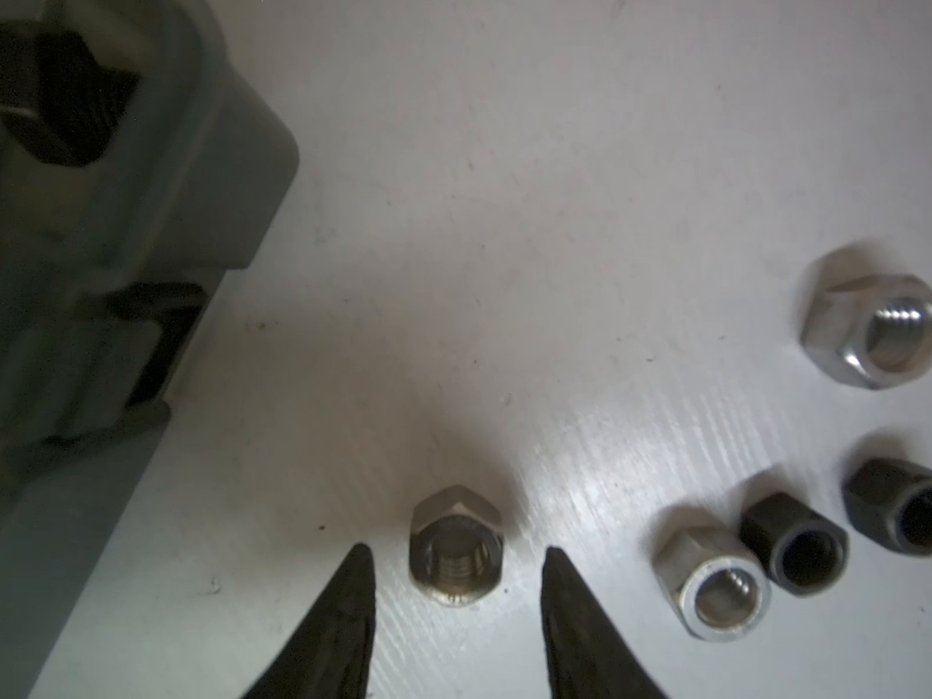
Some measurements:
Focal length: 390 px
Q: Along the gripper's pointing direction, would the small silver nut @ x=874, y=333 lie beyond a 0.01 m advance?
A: yes
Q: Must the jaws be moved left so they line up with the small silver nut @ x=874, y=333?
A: no
